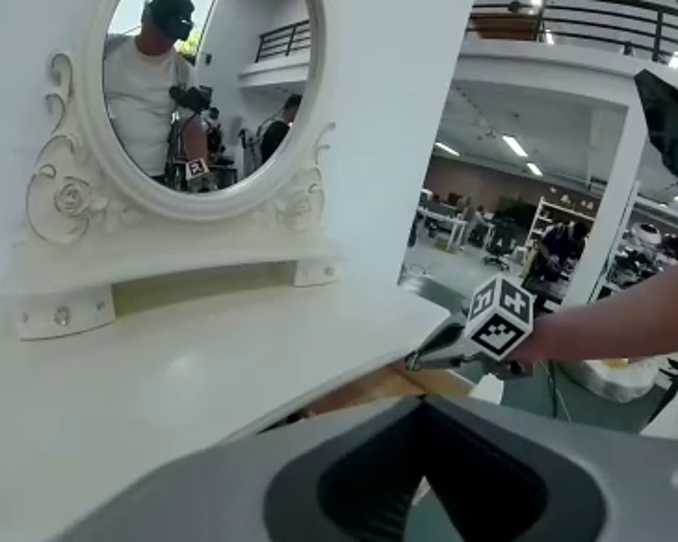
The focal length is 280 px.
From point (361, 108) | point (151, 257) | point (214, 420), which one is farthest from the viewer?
point (361, 108)

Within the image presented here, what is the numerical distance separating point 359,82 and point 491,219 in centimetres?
475.5

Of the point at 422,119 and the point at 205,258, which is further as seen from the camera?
the point at 422,119

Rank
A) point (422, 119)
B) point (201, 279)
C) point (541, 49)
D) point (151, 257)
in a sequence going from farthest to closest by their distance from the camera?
point (541, 49) > point (422, 119) > point (201, 279) > point (151, 257)

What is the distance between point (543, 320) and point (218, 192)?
70.4 centimetres

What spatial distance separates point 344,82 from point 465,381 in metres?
0.848

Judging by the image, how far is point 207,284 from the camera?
0.665m

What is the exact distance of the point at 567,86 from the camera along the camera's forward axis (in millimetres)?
2033

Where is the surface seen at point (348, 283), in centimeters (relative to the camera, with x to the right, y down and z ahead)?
(2.7, 3.7, 86.5)

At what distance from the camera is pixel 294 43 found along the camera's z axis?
2.070 ft

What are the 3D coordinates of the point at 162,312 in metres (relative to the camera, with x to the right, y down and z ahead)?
(-0.349, 0.080, 0.534)

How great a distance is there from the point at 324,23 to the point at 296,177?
0.405 metres

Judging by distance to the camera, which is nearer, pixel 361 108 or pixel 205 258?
pixel 205 258

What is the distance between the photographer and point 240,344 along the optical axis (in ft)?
1.670

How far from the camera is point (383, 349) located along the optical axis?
1.892 ft

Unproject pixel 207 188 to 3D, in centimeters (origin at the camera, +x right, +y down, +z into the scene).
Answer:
(-31.0, -18.7, 63.7)

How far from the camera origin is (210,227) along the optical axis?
0.654 meters

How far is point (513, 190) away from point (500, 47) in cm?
266.0

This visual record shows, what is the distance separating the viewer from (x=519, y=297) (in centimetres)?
32.7

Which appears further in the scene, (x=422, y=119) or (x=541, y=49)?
(x=541, y=49)

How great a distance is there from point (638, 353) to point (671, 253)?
10.307 feet

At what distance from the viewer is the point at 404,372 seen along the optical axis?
0.650m

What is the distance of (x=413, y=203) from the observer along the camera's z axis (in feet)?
4.120
